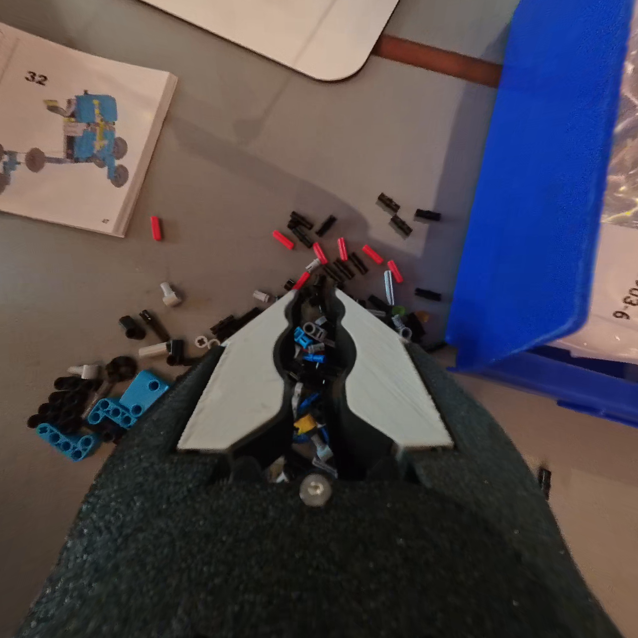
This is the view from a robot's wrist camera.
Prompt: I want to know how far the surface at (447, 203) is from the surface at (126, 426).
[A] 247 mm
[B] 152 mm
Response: A

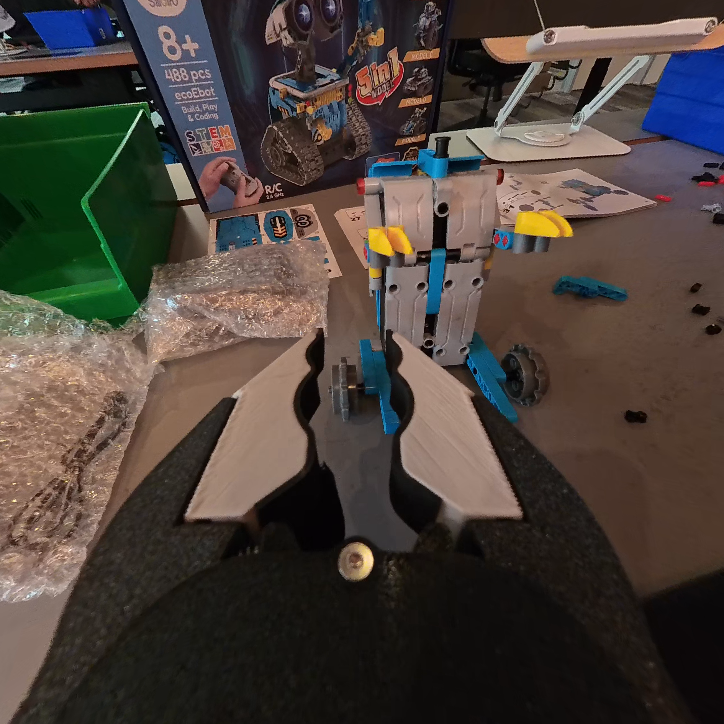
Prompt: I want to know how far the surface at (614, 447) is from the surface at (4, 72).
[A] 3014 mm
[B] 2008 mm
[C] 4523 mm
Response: B

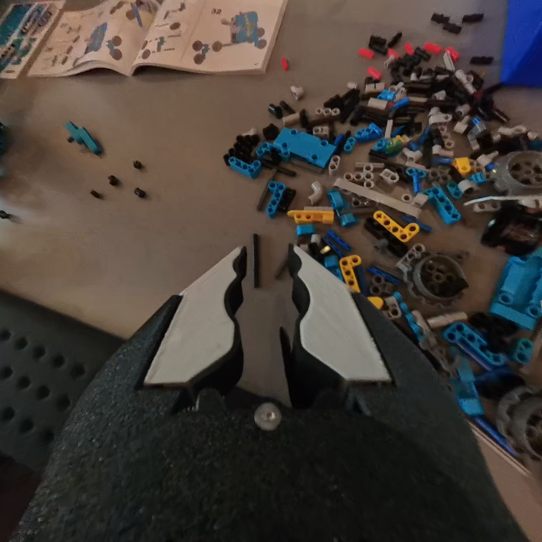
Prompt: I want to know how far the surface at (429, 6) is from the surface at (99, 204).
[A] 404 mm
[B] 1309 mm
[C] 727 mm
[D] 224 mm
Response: A

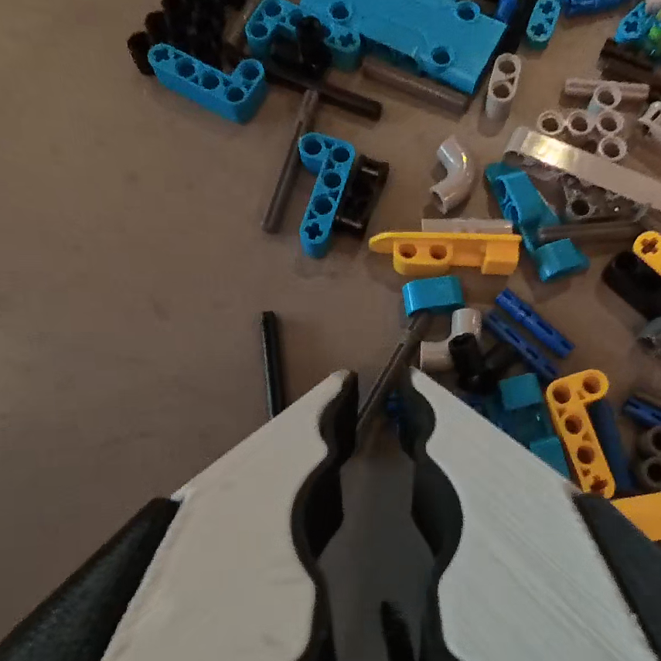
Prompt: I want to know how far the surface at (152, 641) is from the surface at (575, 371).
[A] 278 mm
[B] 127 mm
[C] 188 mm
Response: B

